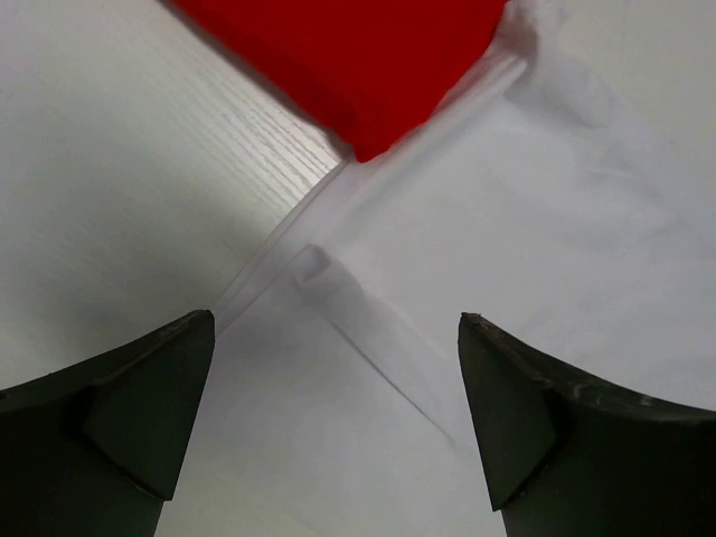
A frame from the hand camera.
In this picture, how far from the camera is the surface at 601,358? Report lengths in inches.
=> 11.4 inches
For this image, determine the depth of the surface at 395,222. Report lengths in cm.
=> 24.0 centimetres
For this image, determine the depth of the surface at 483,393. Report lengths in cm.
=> 12.1 centimetres
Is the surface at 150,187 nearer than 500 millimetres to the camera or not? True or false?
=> True
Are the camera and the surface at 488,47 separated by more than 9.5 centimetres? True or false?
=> True
